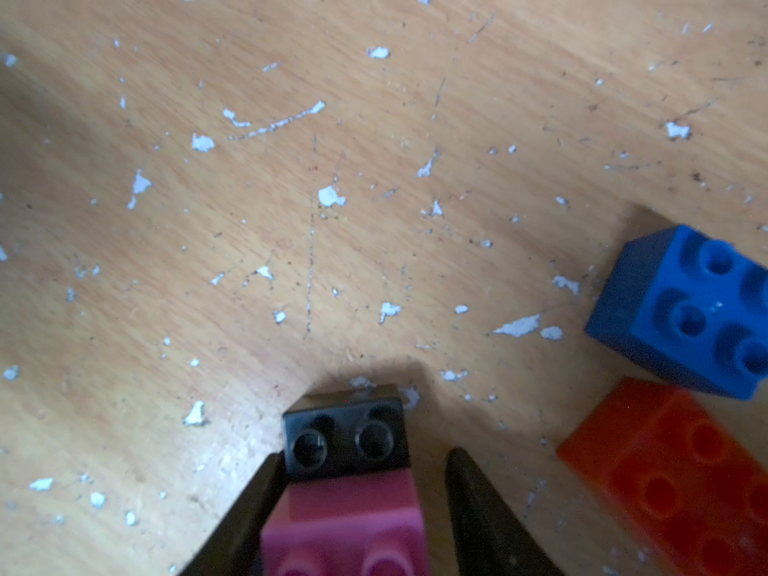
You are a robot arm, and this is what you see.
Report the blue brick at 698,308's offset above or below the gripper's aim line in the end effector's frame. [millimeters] up by 49 mm
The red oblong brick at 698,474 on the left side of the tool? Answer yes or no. no
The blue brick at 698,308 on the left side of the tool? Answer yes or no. no
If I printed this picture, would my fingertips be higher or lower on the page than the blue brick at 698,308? lower
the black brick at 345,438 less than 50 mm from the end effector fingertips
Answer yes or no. yes
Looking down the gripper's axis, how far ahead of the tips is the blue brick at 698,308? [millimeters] roughly 5 mm
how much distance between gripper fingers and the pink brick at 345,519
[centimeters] roughly 3.4 cm
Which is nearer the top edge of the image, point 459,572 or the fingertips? the fingertips
